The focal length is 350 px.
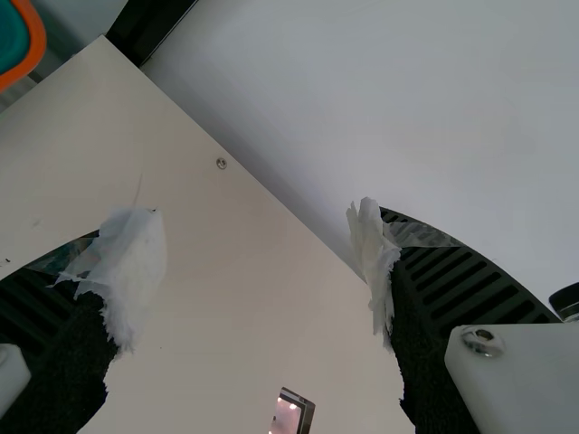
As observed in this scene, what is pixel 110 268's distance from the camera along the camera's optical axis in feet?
0.301

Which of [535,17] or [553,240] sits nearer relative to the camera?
[535,17]

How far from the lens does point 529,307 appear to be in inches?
3.00

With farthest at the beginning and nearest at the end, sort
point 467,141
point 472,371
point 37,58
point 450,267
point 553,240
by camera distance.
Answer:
point 553,240 → point 467,141 → point 37,58 → point 450,267 → point 472,371

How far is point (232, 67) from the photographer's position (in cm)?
37.4

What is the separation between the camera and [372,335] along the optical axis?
52.0cm

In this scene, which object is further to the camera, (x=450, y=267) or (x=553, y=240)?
(x=553, y=240)

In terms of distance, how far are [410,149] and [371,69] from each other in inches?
4.20

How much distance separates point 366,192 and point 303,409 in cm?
27.2

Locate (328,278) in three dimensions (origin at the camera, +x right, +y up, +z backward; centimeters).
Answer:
(5.3, -9.0, -47.7)

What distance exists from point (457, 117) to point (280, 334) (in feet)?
0.977

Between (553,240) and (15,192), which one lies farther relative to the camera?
(553,240)

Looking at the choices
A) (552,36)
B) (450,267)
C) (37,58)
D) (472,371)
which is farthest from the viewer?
(552,36)

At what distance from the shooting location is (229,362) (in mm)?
344

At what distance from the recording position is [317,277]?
46.1cm

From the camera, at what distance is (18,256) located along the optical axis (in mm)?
245

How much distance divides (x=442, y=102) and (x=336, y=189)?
0.172 m

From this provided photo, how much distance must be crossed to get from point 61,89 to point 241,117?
0.186 meters

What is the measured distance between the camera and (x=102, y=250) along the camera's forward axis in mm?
97

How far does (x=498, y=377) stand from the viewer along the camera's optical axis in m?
0.059

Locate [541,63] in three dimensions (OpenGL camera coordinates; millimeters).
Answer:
(219, 129, -304)

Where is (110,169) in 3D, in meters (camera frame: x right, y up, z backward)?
(-0.154, 0.036, -0.302)

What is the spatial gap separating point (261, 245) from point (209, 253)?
7.1cm
